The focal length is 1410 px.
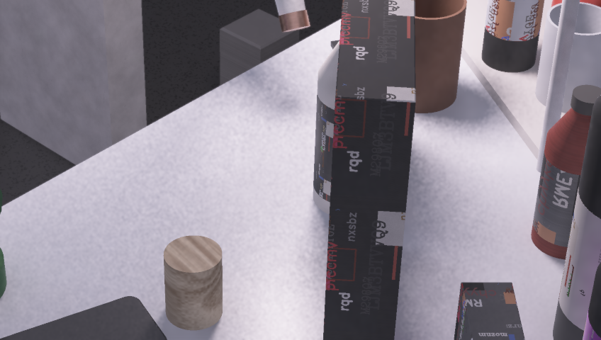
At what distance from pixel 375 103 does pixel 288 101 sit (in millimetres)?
524

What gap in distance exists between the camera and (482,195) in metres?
1.381

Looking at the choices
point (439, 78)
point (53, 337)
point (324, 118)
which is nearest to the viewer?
point (53, 337)

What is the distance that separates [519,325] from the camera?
97.1 centimetres

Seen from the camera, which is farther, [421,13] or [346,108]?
[421,13]

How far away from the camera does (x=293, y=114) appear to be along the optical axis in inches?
58.57

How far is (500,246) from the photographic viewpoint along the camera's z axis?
131.8 cm

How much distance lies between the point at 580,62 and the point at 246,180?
365 millimetres

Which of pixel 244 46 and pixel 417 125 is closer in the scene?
pixel 417 125

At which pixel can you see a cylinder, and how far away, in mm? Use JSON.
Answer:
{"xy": [193, 282], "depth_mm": 1180}

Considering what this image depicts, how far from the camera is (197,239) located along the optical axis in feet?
3.970

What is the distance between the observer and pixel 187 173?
139.7cm

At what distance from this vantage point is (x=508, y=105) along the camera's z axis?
1.491 meters

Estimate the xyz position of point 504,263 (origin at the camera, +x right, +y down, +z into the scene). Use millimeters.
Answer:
(188, 86, 1298)

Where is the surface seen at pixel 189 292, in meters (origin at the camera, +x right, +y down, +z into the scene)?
(-0.094, 0.103, 1.187)

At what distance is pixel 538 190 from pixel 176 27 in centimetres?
190.7

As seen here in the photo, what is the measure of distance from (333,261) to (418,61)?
43.6cm

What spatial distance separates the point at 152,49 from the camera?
3.028 metres
